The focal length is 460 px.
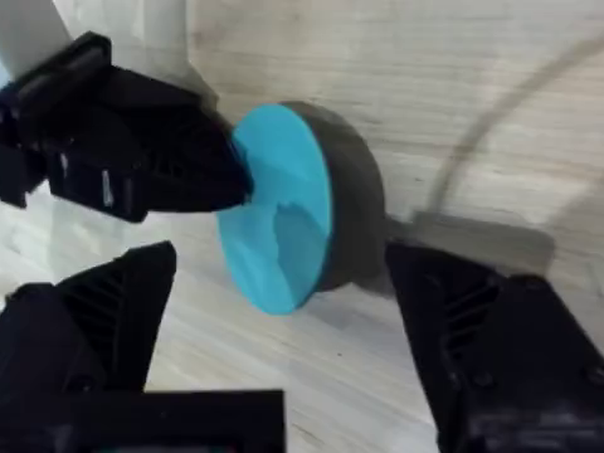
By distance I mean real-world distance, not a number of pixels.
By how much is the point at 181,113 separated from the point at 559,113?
0.641 ft

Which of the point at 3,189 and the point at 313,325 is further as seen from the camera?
the point at 313,325

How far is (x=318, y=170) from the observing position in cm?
21.9

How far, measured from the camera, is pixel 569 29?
7.01 inches

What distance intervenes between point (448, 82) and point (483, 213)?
61 millimetres

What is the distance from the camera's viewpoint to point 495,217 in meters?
0.210

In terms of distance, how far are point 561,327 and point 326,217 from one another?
11.1 centimetres

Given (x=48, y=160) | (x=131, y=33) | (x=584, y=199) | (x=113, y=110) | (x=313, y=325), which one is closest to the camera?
(x=584, y=199)

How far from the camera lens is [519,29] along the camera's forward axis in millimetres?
187

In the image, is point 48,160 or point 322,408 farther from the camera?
point 322,408

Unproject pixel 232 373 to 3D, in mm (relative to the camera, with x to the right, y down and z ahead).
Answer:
(-53, 112, 349)

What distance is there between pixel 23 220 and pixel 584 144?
52.1 cm

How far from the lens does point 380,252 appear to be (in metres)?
0.248

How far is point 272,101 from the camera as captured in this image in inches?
10.37

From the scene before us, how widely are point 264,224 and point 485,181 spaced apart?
4.62 inches

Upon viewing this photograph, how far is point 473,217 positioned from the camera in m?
0.216

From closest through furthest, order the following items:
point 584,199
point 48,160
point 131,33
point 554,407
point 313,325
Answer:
point 554,407, point 584,199, point 48,160, point 313,325, point 131,33

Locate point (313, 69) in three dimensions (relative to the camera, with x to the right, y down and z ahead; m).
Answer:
(0.006, -0.083, 0.244)

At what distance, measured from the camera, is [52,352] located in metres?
0.119

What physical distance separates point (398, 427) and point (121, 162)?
0.697 feet

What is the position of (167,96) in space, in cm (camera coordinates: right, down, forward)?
(-8.0, -7.8, 27.1)

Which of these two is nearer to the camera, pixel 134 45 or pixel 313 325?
pixel 313 325

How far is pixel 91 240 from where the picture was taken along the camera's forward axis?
1.378 ft
